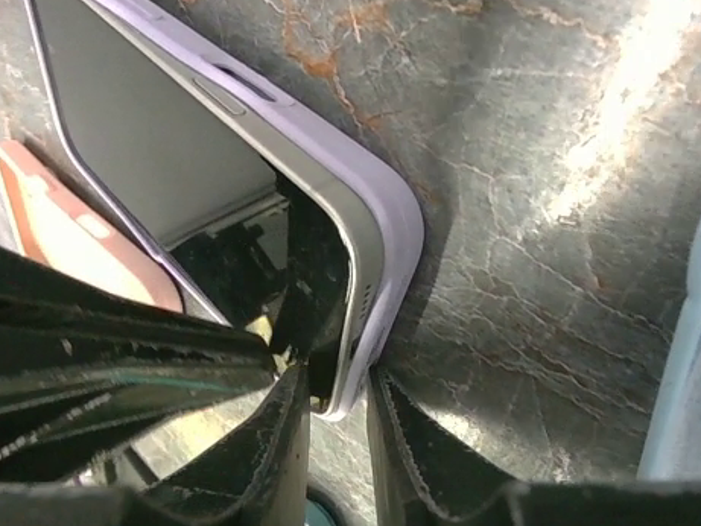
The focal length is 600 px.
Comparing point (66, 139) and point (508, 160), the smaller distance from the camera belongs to point (508, 160).
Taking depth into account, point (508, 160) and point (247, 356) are 79 millimeters apart.
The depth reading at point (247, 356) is 145 millimeters.
